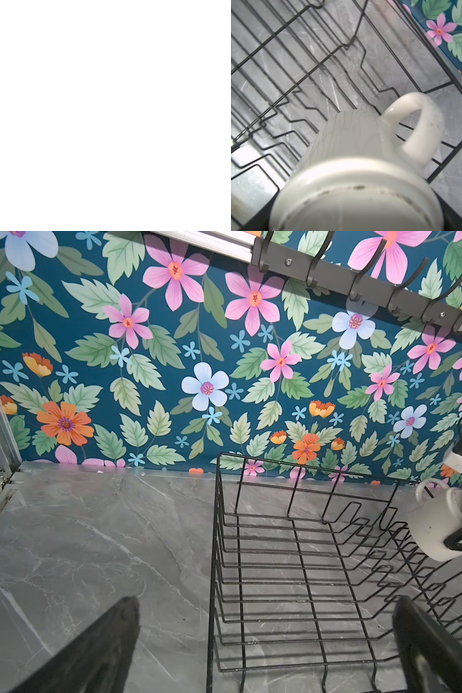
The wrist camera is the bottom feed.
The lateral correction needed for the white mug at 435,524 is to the right.
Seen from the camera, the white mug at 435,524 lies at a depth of 381 millimeters.
